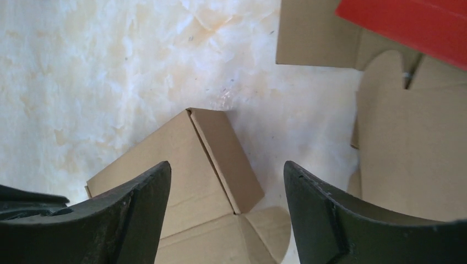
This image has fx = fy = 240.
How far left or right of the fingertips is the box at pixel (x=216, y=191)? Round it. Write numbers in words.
One centimetre left
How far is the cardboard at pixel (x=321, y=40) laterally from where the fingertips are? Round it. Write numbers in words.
Seven centimetres right
